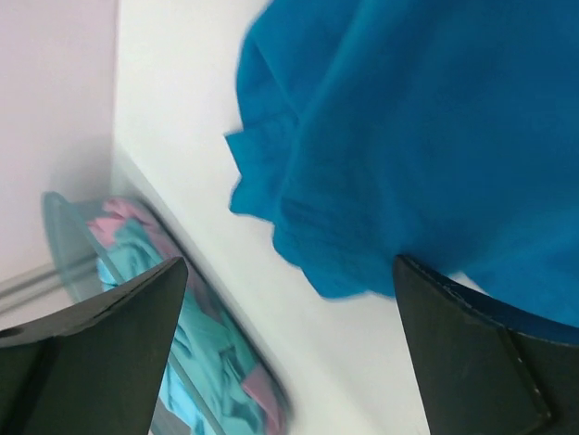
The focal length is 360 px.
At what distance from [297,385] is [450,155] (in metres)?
0.250

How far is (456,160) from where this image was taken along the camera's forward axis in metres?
0.131

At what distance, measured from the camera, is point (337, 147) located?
142 mm

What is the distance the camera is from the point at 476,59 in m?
0.118

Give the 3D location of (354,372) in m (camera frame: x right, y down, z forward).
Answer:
(0.045, 0.107, 0.248)

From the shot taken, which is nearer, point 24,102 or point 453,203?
point 453,203

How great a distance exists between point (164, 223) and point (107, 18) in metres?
0.186

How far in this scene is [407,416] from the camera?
0.227m

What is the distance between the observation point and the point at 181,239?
360 mm

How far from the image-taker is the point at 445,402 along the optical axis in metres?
0.098

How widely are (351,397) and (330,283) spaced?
12.8cm

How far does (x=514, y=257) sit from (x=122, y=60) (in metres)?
0.322

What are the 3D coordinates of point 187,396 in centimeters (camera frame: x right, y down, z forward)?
(-11.1, 19.4, 38.9)

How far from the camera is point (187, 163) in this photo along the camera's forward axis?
0.979 feet

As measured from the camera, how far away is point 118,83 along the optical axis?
33.0 centimetres

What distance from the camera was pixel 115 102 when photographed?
349mm

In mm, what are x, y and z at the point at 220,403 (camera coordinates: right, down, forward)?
(-62, 166, 319)

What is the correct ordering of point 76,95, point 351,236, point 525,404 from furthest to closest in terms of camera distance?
1. point 76,95
2. point 351,236
3. point 525,404

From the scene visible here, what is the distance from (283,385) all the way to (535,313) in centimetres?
24.4

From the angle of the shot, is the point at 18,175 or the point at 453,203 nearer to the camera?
the point at 453,203

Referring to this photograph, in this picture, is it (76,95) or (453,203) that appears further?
(76,95)

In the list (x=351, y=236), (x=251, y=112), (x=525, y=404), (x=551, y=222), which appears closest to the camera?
(x=525, y=404)

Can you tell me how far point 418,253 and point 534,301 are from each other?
4.8cm
